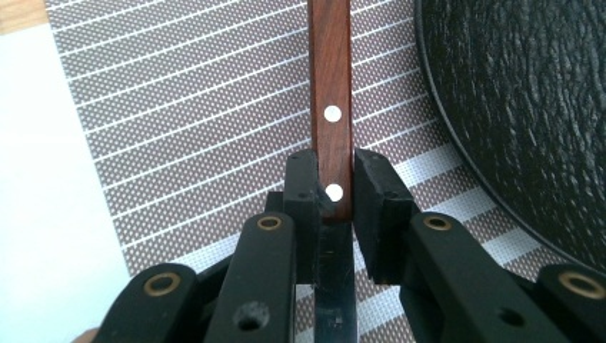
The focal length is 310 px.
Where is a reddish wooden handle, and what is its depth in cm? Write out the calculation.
Location: (335, 95)
Edges: (310, 110), (350, 109)
Apparent size = sqrt((350 - 310)**2 + (110 - 109)**2) = 40 px
Physical size ~ 1.3 cm
Distance from the camera = focal length * physical size / apparent size = 310 * 1.3 / 40 = 10.1 cm
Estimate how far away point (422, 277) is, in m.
0.069
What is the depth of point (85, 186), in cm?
12.6
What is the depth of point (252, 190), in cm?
12.9
